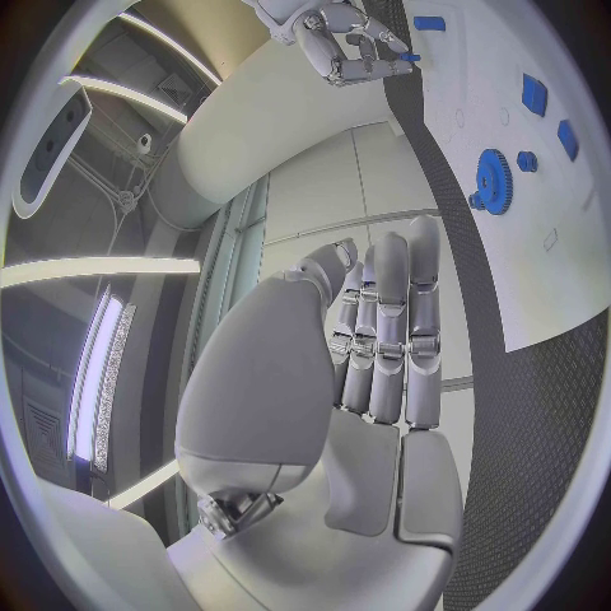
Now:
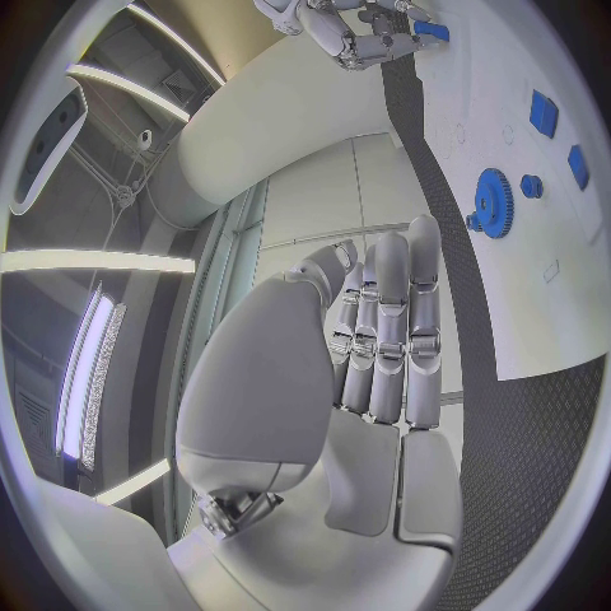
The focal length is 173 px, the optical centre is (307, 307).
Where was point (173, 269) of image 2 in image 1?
[178, 270]
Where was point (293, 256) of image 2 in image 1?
[297, 249]
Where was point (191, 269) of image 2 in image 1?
[196, 269]
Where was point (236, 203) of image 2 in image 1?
[237, 201]
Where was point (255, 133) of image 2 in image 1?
[254, 129]
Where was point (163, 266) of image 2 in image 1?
[168, 268]
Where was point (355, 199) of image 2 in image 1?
[357, 189]
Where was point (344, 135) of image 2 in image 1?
[343, 126]
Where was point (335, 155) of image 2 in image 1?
[335, 147]
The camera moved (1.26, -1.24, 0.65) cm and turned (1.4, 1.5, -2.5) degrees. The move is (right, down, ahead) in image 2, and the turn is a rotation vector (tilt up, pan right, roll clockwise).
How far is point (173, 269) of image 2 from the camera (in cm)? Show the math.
Same point in image 1: (178, 270)
Lens distortion: too large to triangulate
Depth ≈ 110.3 cm
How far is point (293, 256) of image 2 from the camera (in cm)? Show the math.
Same point in image 1: (297, 249)
Lens distortion: too large to triangulate
Depth ≈ 119.9 cm
